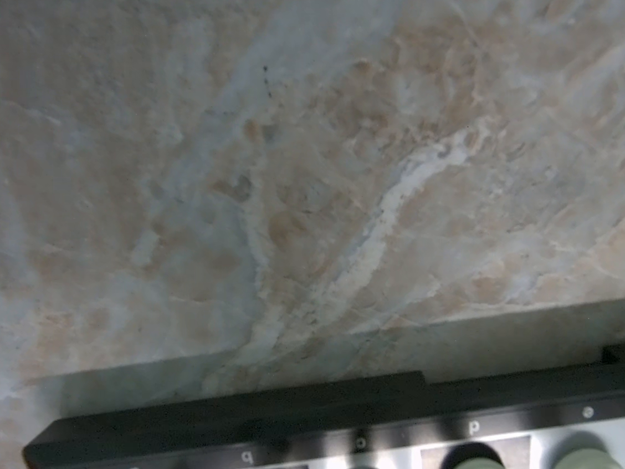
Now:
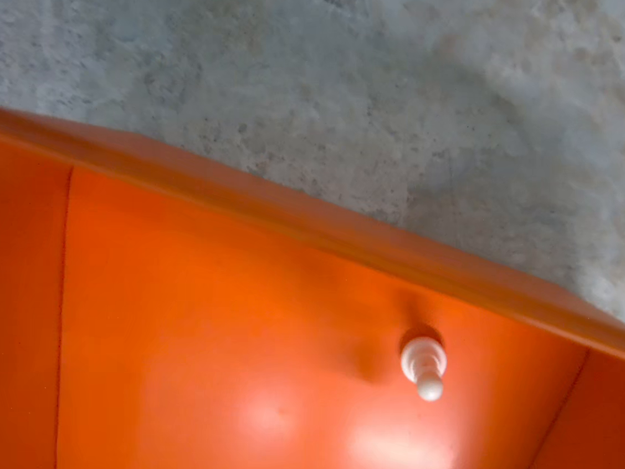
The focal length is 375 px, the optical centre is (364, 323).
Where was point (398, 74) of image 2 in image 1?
out of view
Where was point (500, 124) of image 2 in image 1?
out of view
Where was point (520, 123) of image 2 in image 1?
out of view
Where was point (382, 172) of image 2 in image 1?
out of view
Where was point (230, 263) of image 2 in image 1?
out of view
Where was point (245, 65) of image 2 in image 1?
out of view
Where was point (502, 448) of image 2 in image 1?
out of view
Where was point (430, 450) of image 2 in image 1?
out of view
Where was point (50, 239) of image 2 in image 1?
out of view
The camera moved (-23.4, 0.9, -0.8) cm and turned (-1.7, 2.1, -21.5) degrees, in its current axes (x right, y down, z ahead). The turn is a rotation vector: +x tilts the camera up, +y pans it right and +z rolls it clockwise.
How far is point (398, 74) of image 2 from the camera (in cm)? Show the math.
Same point in image 1: out of view, so can't triangulate
Depth ≈ 11.1 cm
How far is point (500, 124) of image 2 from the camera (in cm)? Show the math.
Same point in image 1: out of view, so can't triangulate
Depth ≈ 11.4 cm
